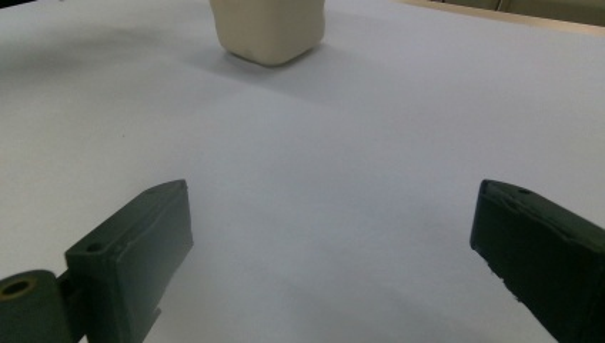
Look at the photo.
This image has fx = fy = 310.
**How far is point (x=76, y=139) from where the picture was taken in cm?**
20.5 centimetres

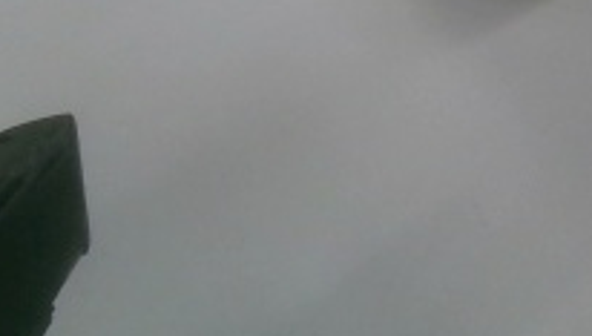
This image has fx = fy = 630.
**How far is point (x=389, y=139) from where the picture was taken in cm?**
22.7 centimetres

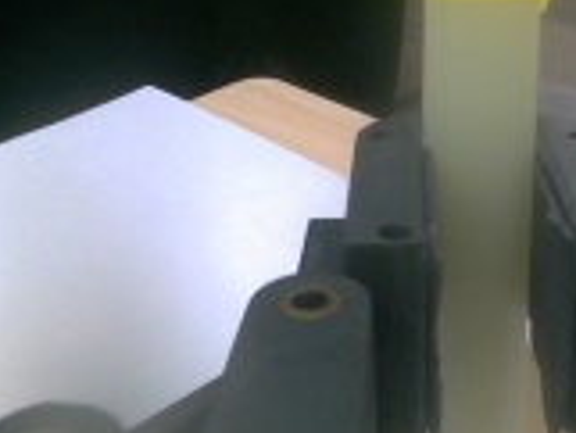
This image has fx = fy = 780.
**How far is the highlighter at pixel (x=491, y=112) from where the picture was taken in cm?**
8.5 centimetres

